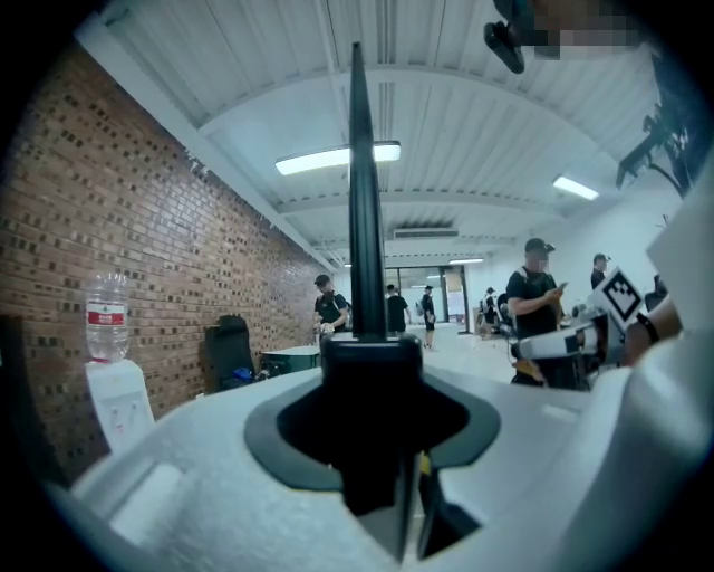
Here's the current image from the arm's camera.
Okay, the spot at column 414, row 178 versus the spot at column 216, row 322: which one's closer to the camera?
That would be the spot at column 216, row 322.

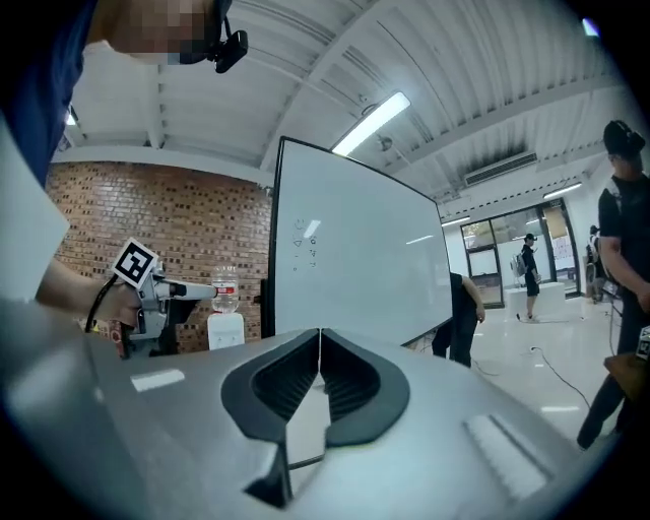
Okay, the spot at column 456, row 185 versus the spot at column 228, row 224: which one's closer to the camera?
That would be the spot at column 228, row 224.

